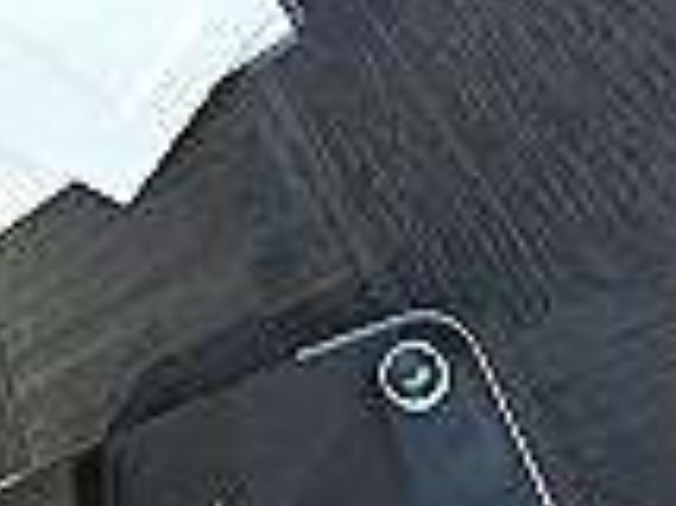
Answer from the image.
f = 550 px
> Please tell me the depth of pixel x=375, y=306 as seen from the camera. Measure in centimetres.
76.7
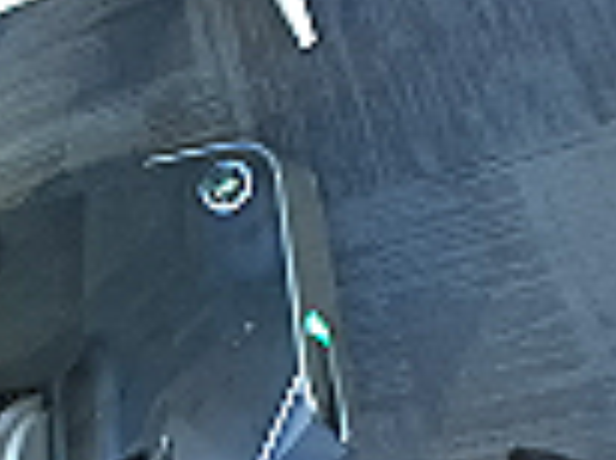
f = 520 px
> Please tell me the depth of pixel x=613, y=116 as seen from the camera. Measure in centimetres.
76.9
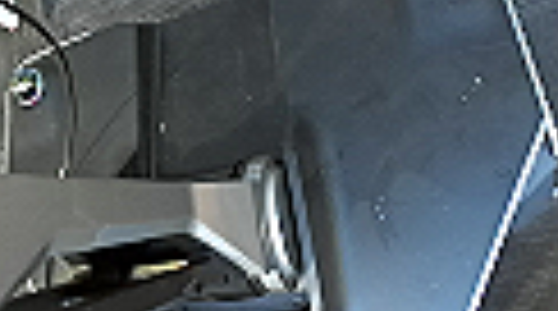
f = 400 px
> Please tell me the depth of pixel x=427, y=217 as seen from the camera. Measure in centimetres.
37.7
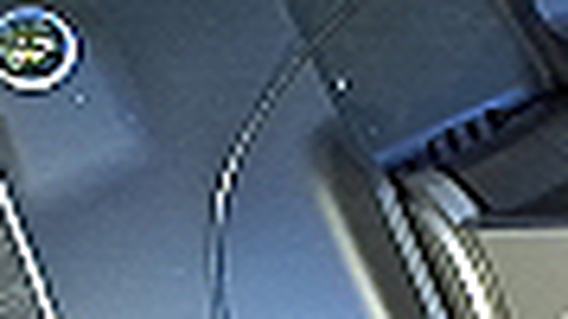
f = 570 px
> Please tell me the depth of pixel x=411, y=194 as seen from the camera. Measure in centimetres.
35.9
